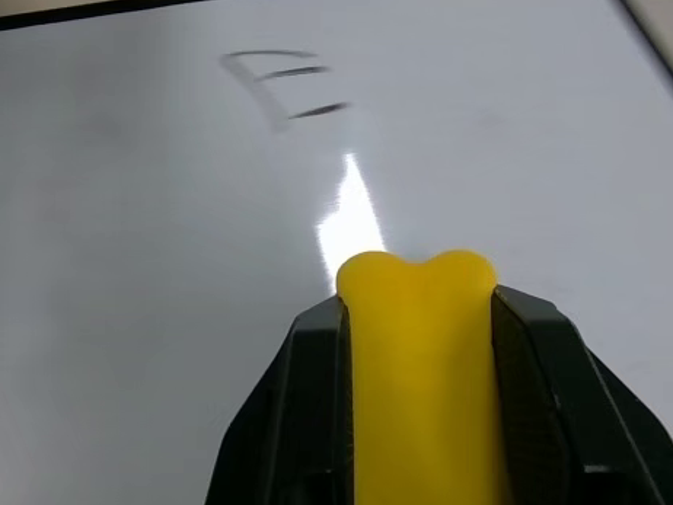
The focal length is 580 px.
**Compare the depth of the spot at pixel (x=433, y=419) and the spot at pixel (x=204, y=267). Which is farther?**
the spot at pixel (x=204, y=267)

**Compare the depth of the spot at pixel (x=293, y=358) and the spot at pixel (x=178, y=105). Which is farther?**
the spot at pixel (x=178, y=105)

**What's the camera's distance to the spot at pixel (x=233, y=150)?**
142 millimeters

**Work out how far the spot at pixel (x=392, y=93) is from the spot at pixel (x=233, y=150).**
44 millimeters

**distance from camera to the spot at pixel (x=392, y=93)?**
151 millimeters

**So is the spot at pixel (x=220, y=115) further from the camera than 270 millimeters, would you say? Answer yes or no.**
no

